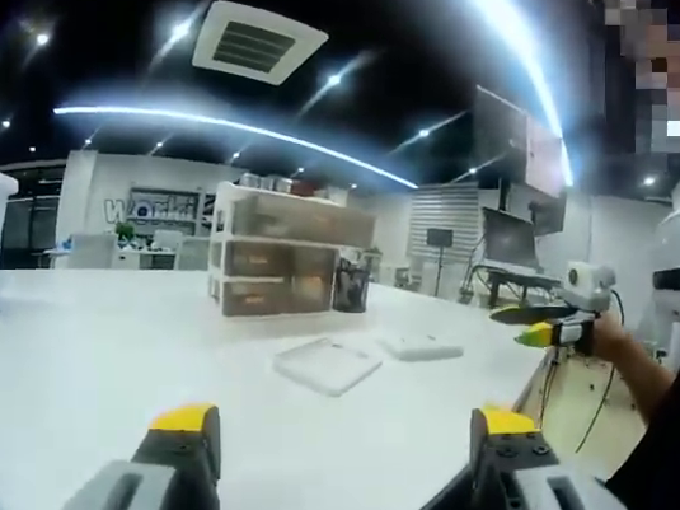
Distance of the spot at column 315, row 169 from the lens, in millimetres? 5491 mm
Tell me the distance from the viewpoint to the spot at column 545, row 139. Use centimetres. 87.4 cm
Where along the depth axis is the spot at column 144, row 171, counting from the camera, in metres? 3.978 m
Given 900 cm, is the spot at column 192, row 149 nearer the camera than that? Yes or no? yes
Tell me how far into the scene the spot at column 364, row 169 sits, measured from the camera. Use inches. 207.0 in
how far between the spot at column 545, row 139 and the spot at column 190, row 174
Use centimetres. 546.4 cm
